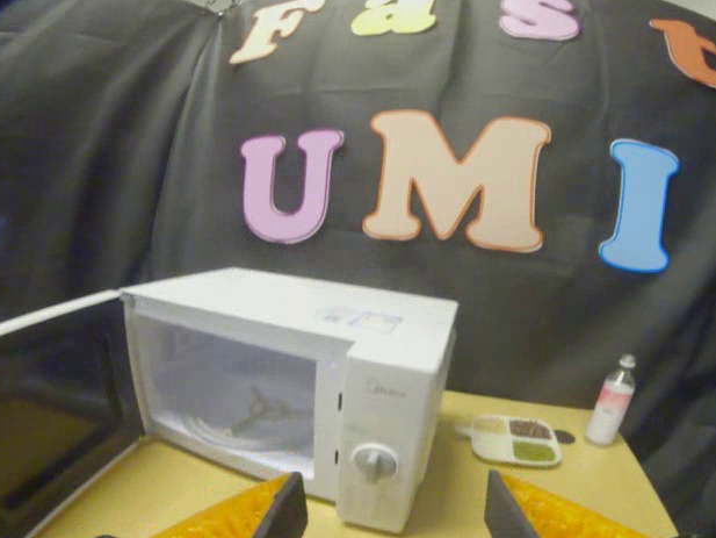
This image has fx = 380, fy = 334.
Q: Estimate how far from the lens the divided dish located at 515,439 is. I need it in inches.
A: 20.3
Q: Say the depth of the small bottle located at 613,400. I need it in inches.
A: 19.4
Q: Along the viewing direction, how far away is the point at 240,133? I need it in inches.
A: 34.3
